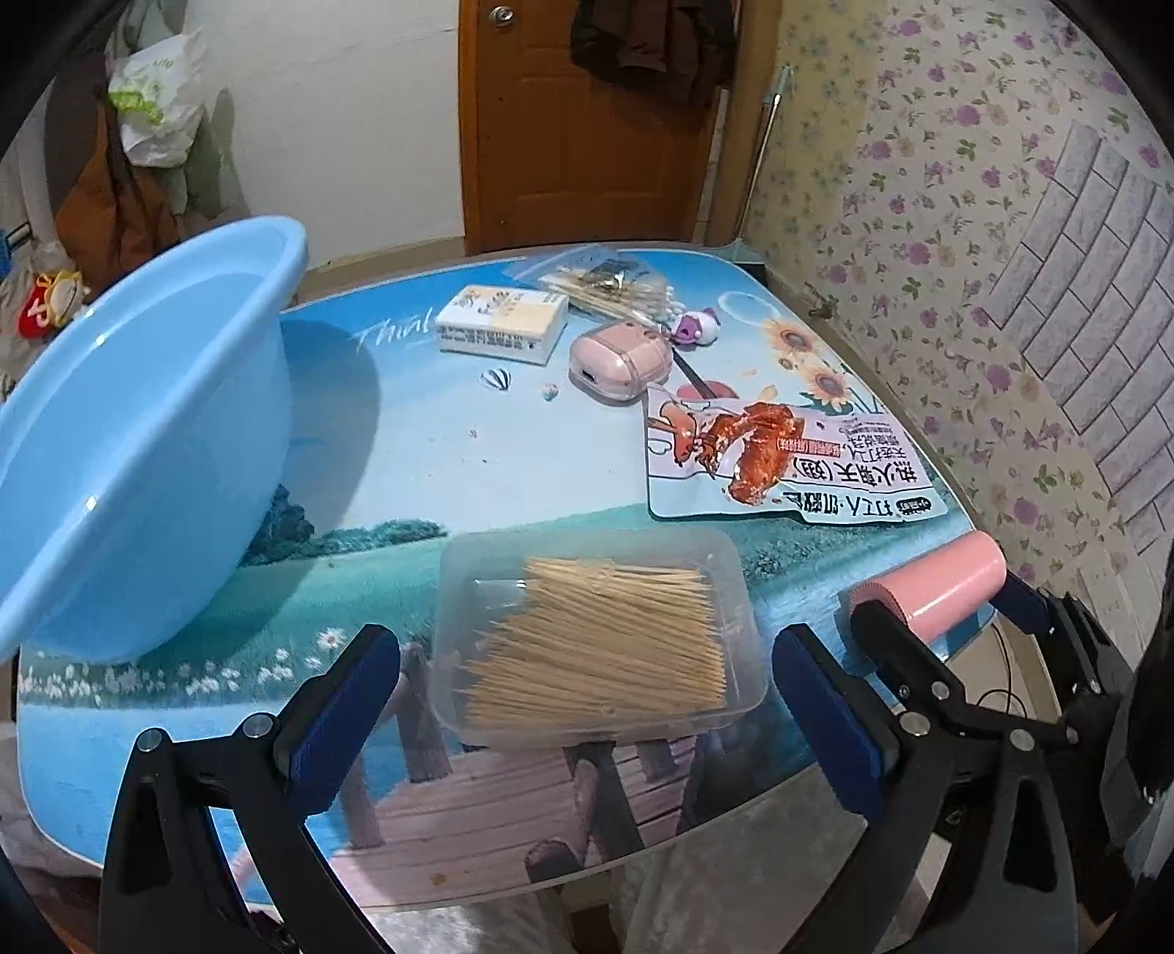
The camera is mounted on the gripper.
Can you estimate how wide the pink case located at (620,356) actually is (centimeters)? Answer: 5.1 cm
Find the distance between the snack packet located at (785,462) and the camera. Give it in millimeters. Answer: 196 mm
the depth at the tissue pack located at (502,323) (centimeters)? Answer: 21.9 cm
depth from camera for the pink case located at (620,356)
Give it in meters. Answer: 0.199 m
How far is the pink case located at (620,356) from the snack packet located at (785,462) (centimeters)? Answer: 9.1 cm
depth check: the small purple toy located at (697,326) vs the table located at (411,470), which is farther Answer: The small purple toy
